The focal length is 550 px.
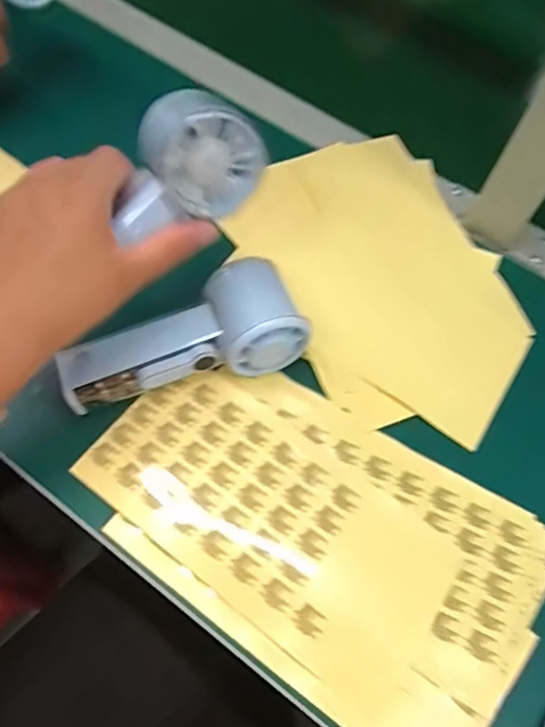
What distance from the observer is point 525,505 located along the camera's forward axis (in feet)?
1.140

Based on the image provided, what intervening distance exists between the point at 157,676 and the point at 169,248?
0.364 m

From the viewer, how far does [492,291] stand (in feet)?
1.389

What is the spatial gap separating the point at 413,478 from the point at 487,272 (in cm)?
18.4

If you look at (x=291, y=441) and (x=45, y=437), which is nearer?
(x=291, y=441)

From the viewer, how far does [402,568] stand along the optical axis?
12.53 inches

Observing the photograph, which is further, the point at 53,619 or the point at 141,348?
the point at 53,619

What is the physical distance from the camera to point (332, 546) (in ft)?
1.047

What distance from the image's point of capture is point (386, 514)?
1.085 ft

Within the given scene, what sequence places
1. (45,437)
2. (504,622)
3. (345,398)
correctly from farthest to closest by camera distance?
(45,437), (345,398), (504,622)

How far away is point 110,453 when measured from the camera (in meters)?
0.338

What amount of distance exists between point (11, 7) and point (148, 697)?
1.814 ft

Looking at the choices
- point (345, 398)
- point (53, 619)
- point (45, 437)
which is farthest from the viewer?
point (53, 619)

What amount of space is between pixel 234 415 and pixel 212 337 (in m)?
0.052

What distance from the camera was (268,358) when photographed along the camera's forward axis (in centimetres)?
35.5

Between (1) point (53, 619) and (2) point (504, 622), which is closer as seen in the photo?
(2) point (504, 622)

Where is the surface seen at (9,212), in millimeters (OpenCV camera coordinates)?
(-131, -75, 275)

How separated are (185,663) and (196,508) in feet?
0.722

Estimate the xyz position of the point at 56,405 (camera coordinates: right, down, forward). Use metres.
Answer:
(-0.155, 0.030, 0.398)

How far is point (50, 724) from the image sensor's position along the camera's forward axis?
0.432 m

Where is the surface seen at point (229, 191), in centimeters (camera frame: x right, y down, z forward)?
(-2.3, -9.4, 30.5)

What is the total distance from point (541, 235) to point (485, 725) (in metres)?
0.355

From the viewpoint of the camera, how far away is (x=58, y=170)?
0.940ft
